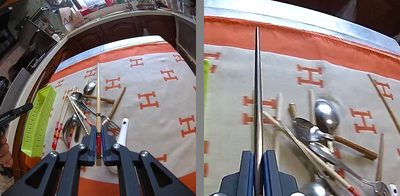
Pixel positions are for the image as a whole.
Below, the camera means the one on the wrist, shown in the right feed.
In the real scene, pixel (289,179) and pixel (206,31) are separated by 321 millimetres, point to point.
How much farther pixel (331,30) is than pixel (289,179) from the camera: 393 millimetres.
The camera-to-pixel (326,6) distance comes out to 937 millimetres.
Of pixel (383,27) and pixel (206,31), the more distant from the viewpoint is pixel (383,27).
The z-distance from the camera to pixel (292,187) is 90 millimetres.
